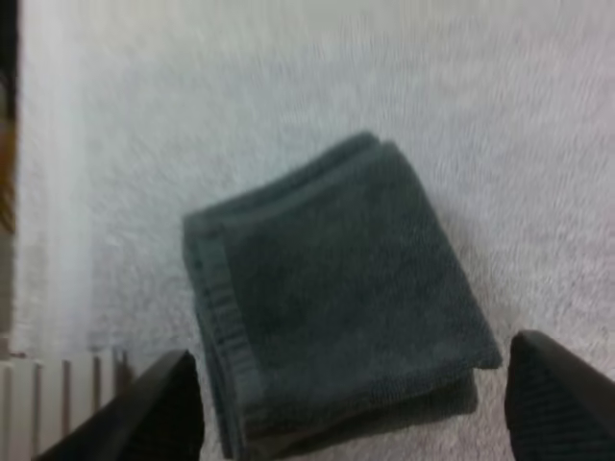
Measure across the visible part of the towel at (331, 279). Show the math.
Actual span: about 16.1 cm
Edge pixels: (304, 166), (369, 433)
Apparent span = sqrt((369 - 304)^2 + (433 - 166)^2) = 275 px
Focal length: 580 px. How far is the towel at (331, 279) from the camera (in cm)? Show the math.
Distance from the camera = focal length * actual span / apparent span = 580 * 16.1 / 275 = 34.0 cm
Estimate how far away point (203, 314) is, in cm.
33.9
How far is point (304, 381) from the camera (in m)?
0.321
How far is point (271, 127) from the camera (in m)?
0.400
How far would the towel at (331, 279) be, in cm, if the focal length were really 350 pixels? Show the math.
Distance from the camera = focal length * actual span / apparent span = 350 * 16.1 / 275 = 20.5 cm
